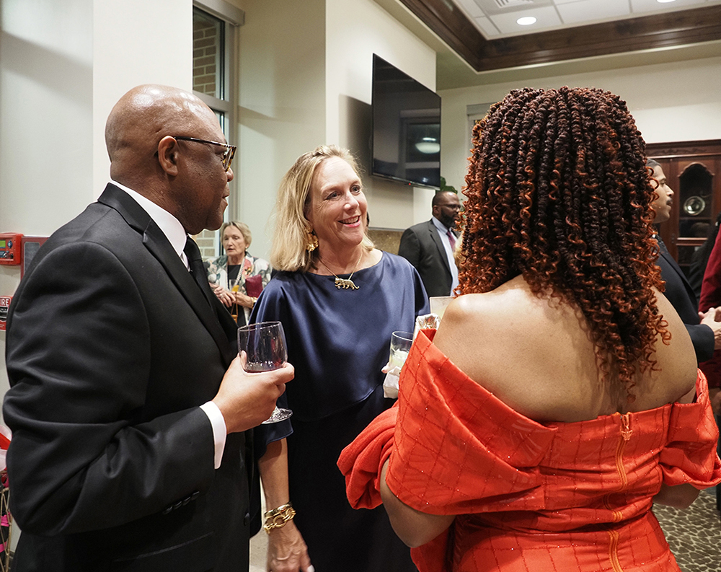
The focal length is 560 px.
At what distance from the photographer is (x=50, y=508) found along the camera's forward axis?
0.85 meters

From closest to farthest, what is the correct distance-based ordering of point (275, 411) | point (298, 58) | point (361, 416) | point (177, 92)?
point (177, 92), point (275, 411), point (361, 416), point (298, 58)

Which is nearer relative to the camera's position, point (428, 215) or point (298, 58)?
point (298, 58)

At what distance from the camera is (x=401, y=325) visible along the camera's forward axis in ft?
5.93

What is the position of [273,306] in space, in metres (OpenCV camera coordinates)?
(-0.26, 0.06, 1.67)

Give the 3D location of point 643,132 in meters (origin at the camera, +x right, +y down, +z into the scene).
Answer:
(3.40, -1.85, 6.73)

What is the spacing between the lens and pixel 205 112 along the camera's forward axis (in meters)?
1.22

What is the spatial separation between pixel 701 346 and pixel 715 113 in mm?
5442

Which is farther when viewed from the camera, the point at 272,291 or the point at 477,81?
the point at 477,81

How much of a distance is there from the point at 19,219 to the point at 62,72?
0.67 m

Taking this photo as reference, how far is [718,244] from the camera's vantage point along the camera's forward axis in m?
2.87

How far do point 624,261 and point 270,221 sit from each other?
4.87 ft

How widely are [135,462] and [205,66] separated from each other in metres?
4.71

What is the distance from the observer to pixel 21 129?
2486 mm

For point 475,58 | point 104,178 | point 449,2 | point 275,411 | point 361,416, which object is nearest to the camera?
point 275,411

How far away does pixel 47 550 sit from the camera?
3.34 ft

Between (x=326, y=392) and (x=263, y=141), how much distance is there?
3.62 m

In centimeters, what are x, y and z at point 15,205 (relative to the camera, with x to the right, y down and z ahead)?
(-154, -36, 250)

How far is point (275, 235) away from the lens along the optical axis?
1878 mm

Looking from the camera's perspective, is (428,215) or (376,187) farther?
(428,215)

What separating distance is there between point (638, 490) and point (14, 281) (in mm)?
2550

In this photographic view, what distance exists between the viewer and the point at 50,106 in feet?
7.84

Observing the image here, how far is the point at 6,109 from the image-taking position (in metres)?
2.54
